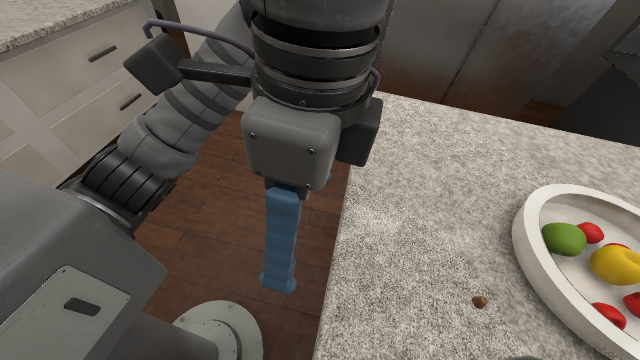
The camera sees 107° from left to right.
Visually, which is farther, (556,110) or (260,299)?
(556,110)

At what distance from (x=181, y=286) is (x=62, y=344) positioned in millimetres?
1269

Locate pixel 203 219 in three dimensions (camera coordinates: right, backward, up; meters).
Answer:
(-0.824, -1.701, -0.279)

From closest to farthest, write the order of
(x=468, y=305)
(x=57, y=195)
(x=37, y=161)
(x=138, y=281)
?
(x=57, y=195)
(x=138, y=281)
(x=468, y=305)
(x=37, y=161)

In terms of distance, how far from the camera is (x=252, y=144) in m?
0.121

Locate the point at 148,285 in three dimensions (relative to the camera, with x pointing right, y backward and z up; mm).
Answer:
(-320, -449, -197)

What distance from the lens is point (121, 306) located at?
1.307ft

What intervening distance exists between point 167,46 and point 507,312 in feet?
2.734

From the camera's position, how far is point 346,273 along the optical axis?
623 mm

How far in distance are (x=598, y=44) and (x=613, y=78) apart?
1.182m

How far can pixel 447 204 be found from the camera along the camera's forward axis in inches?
31.44

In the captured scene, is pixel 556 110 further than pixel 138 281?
Yes

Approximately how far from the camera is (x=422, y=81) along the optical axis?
2.297m

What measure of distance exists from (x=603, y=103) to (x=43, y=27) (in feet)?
13.167

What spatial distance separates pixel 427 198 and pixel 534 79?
7.116 feet

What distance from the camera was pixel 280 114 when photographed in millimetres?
115

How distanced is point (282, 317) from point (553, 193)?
4.442ft

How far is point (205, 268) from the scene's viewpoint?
149.8 centimetres

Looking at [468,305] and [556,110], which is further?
[556,110]

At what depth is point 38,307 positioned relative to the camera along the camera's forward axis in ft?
0.908

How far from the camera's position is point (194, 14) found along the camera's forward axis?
1860 millimetres

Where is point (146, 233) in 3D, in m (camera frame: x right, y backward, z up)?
(-1.152, -1.597, -0.355)

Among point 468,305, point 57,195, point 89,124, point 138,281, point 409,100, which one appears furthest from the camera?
point 89,124
